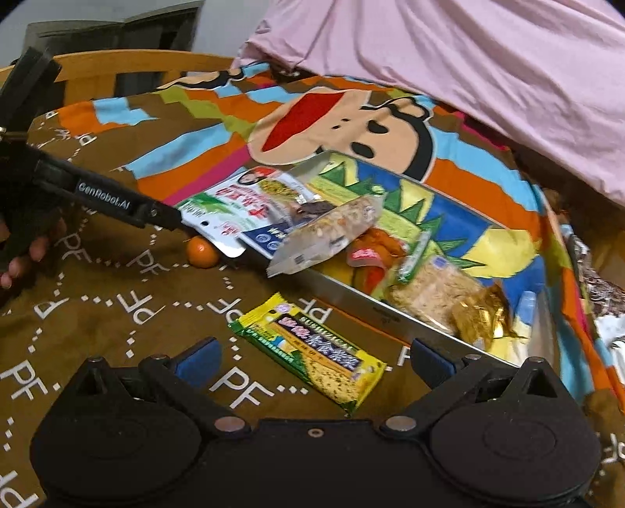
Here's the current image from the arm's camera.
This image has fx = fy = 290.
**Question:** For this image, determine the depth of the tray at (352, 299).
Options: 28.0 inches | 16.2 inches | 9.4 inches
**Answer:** 9.4 inches

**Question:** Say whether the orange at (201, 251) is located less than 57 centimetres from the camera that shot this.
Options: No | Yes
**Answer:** Yes

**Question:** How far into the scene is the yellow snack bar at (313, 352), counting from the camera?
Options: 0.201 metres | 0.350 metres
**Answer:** 0.201 metres

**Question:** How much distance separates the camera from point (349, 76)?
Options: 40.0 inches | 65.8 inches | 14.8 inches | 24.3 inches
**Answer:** 24.3 inches

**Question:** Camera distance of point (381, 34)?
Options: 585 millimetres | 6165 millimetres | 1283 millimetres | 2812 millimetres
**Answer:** 585 millimetres

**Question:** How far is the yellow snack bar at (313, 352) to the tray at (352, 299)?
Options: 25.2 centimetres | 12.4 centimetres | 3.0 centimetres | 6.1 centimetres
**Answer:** 6.1 centimetres

